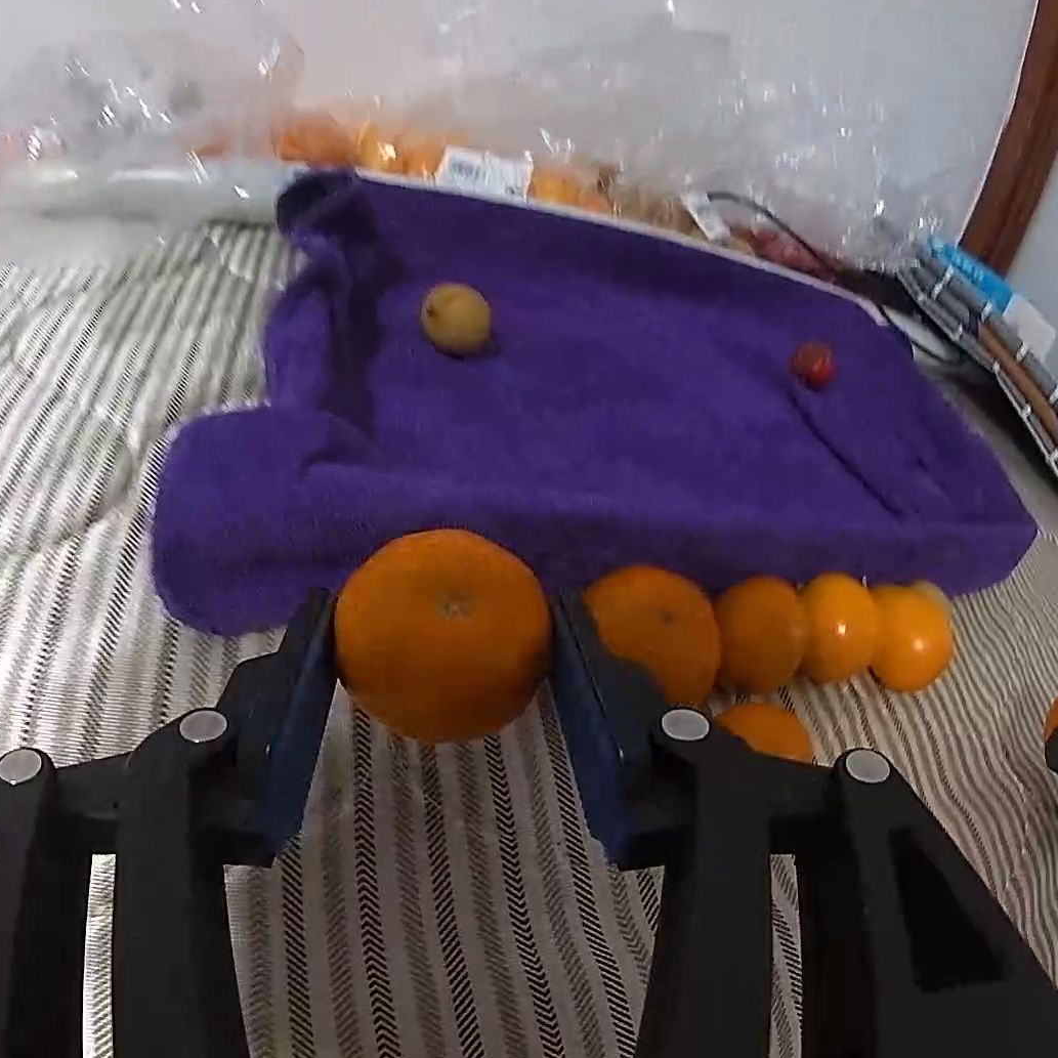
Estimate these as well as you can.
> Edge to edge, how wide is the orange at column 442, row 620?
3.8 centimeters.
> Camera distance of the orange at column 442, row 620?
10.2 centimeters.
